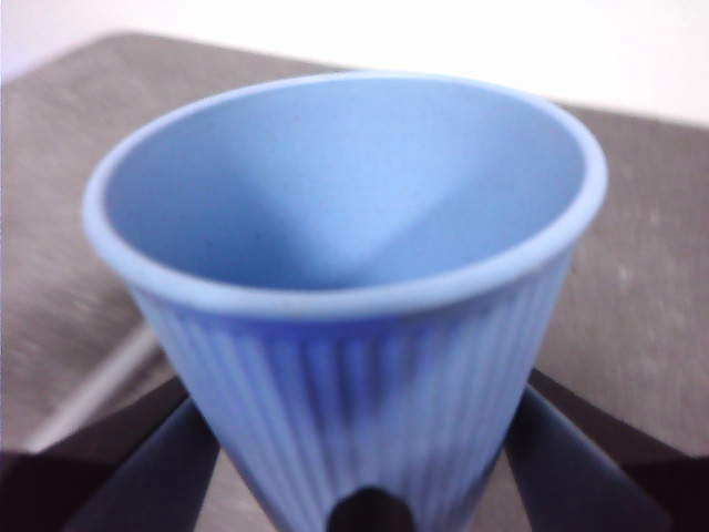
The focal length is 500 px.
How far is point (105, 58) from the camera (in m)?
0.778
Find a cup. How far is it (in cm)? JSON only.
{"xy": [355, 367], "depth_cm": 5.8}
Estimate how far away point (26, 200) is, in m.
0.514
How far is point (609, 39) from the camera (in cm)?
54.2
